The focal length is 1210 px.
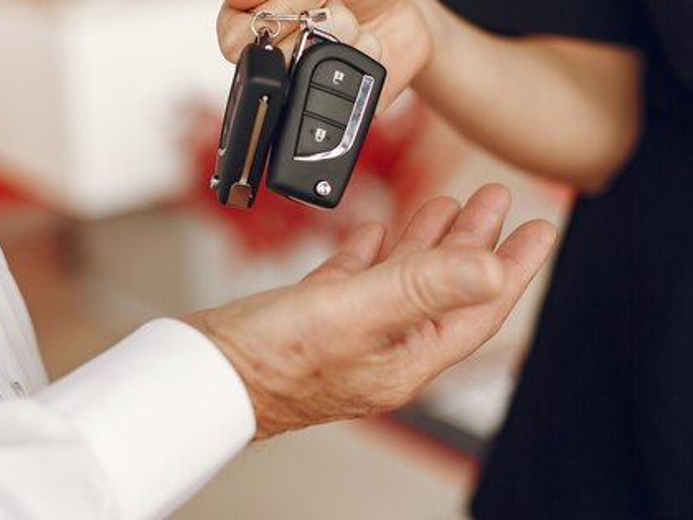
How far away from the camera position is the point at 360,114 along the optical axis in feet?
2.42

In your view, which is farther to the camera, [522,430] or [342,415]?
[522,430]

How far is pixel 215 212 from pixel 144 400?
201 cm

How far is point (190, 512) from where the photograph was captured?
6.83 ft

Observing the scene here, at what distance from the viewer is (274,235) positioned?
2510 mm

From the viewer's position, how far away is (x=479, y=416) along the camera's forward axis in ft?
7.75

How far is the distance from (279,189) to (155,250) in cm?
251

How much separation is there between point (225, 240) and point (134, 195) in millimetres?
318

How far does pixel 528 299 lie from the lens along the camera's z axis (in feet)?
9.12

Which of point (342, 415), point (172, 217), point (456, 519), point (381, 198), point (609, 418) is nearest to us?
point (342, 415)

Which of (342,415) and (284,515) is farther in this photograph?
(284,515)

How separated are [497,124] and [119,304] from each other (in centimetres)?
204

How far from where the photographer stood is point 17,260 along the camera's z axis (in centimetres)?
315

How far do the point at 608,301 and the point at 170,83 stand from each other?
6.48 ft

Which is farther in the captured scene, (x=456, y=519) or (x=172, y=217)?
(x=172, y=217)

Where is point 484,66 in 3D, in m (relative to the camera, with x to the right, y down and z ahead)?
(0.11, -0.16, 0.97)

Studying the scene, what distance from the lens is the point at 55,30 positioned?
8.77 ft

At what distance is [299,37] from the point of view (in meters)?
0.73

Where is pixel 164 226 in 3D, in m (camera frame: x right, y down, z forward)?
(-0.49, -0.09, 3.23)

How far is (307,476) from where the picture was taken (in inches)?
87.0

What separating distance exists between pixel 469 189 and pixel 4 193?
1255 millimetres

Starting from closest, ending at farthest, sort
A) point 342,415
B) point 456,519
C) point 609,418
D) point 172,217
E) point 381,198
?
point 342,415, point 609,418, point 456,519, point 381,198, point 172,217

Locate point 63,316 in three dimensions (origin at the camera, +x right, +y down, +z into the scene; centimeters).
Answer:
(-67, 13, 284)
